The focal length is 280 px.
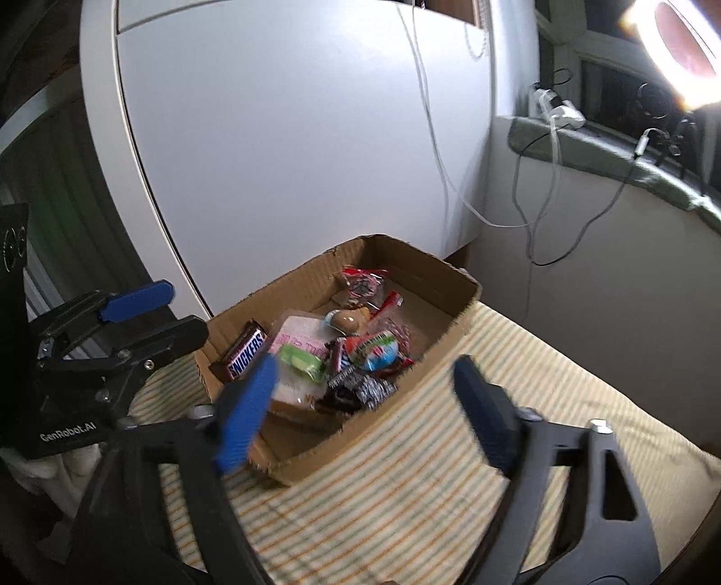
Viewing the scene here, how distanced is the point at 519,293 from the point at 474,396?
65.3 centimetres

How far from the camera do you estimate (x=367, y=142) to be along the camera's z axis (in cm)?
34.9

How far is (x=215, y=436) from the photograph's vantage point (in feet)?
0.210

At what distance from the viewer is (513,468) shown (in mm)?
52

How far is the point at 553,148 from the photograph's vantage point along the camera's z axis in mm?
392

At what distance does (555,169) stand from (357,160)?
396 mm

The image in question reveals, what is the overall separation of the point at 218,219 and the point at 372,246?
19.5 centimetres

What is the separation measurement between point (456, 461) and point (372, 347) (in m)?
0.125

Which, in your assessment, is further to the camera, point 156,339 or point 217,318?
point 217,318

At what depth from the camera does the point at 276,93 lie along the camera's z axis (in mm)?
240

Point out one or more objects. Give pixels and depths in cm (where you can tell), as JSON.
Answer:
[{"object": "striped cloth", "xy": [450, 473], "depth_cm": 18.2}, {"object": "pink bread pack", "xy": [299, 342], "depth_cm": 24.9}, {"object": "red-and-blue packet", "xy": [373, 351], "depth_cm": 21.2}, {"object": "open cardboard box", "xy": [454, 315]}]

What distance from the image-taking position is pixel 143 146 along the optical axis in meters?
0.181

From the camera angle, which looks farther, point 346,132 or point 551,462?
point 346,132

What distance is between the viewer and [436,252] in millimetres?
589

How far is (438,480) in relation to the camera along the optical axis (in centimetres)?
17.8

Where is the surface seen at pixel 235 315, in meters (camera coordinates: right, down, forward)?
(-0.136, 0.033, 0.273)

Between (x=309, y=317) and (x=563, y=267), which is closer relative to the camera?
(x=309, y=317)

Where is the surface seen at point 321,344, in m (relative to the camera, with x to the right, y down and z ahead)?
(-0.038, 0.056, 0.252)
